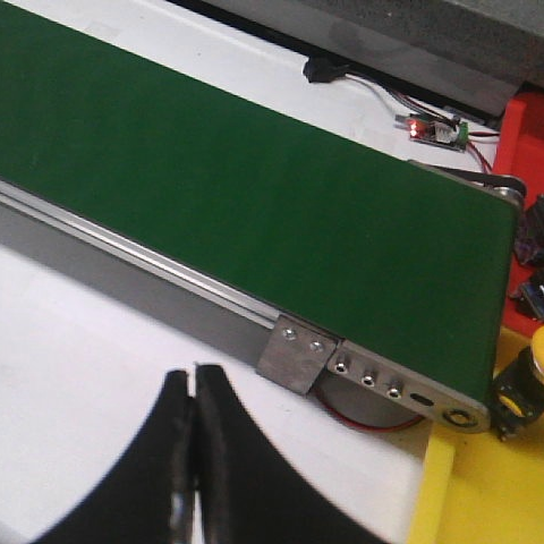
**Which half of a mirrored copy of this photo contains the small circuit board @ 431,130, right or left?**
Left

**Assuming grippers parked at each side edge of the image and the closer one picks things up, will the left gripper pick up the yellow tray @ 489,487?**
No

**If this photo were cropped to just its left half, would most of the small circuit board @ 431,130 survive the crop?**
No

